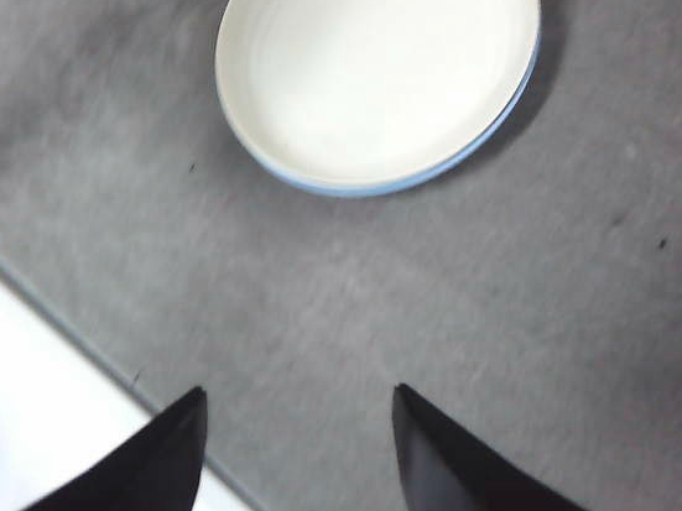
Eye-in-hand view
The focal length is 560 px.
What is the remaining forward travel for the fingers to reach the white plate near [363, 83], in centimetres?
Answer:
Roughly 28.6 centimetres.
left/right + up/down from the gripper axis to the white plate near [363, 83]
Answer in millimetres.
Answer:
The gripper should go 44 millimetres right and 54 millimetres up.
